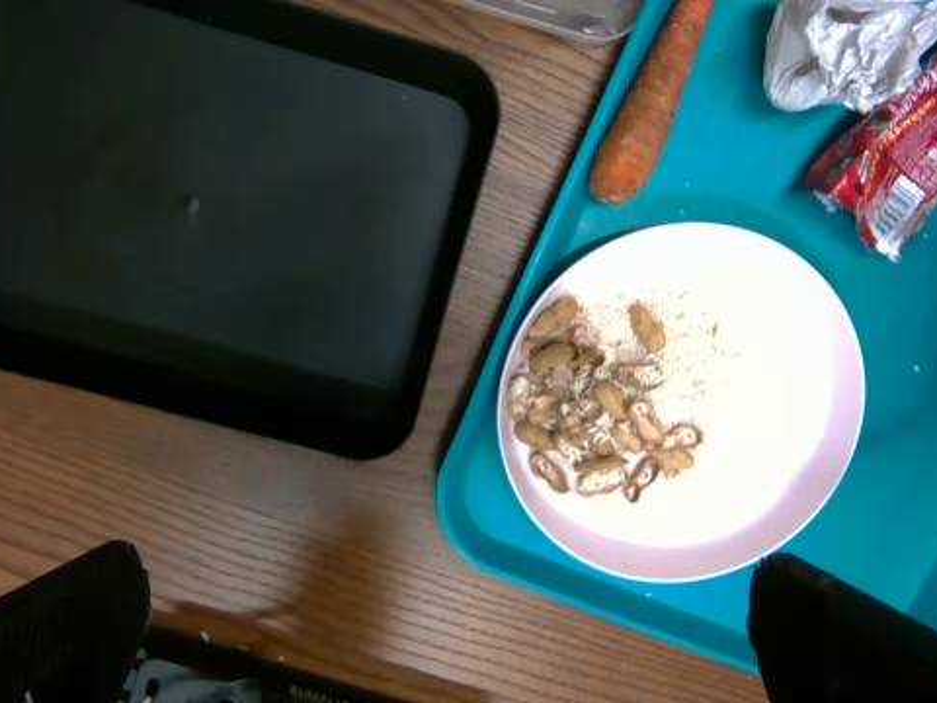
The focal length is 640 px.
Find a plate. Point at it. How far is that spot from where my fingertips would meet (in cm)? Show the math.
Where the fingertips would meet: at (444, 578), depth ~ 9.5 cm
Plate: at (772, 399), depth ~ 33.1 cm
Ahead = object depth - fingertip depth = 33.1 - 9.5 = 23.6 cm
Right of the fingertips ~ 17.0 cm
Down from the fingertips ~ -1.0 cm
Total distance = sqrt(ahead**2 + right**2 + down**2) = sqrt(23.6**2 + 17.0**2 + (-1.0)**2) = 29.1 cm
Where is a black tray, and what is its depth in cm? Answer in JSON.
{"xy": [157, 182], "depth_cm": 30.5}
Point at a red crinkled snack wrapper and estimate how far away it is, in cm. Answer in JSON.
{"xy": [885, 174], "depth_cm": 29.1}
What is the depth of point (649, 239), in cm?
30.8
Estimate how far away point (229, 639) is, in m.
0.352
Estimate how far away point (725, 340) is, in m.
0.324
